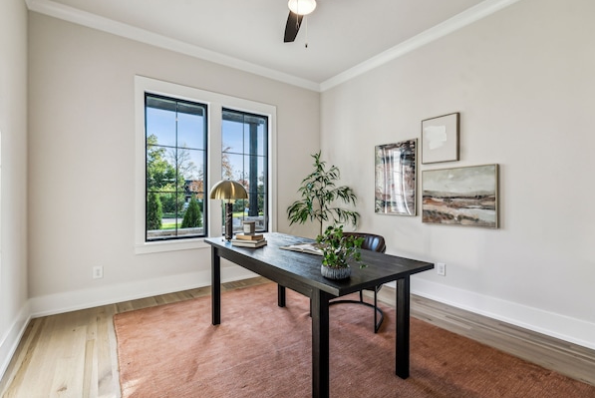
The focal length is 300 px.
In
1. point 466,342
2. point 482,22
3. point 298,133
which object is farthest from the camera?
point 298,133

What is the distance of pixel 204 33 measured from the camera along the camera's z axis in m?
3.25

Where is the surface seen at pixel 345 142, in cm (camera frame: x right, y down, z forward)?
(69, -82, 426)

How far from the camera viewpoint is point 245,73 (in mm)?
4011

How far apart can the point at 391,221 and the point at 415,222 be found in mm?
328

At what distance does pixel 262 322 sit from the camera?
8.52 feet

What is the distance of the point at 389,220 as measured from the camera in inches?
142

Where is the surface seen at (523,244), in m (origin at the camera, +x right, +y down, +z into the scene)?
(1.93, 0.39, 2.49)

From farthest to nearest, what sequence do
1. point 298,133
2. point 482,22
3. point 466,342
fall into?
1. point 298,133
2. point 482,22
3. point 466,342

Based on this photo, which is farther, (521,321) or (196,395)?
(521,321)

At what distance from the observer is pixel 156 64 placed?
3.38 meters

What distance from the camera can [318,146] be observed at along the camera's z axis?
15.5 ft

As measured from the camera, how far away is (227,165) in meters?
3.93

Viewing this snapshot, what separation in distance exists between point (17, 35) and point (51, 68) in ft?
1.48

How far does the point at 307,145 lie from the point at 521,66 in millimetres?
2756

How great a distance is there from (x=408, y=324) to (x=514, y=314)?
1435 mm

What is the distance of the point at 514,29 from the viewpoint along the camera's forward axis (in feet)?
8.32

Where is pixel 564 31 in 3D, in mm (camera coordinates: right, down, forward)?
(2075, -1299, 2271)

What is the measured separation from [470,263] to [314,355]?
2139 millimetres

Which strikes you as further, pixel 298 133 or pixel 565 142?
pixel 298 133

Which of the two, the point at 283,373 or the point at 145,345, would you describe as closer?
the point at 283,373

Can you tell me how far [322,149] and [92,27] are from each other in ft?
10.2

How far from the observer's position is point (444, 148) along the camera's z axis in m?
3.01
